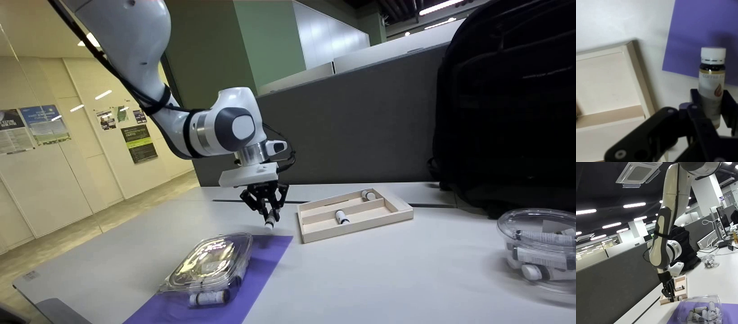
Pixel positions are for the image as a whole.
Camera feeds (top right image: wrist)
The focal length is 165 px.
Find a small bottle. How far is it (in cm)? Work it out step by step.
Position in the image: (711, 82)
Edge pixels: (698, 86), (724, 88)
Size in the image = sqrt((724 - 698)**2 + (88 - 86)**2) = 26 px
Real size ~ 2.4 cm
Depth = focal length * real size / size in the image = 165 * 2.4 / 26 = 15.2 cm
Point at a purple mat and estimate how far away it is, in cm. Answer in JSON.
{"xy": [688, 45], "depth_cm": 19.9}
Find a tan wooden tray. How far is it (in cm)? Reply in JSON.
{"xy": [638, 76], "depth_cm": 19.2}
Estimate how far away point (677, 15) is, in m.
0.185
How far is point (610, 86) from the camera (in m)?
0.219
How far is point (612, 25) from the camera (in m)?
0.189
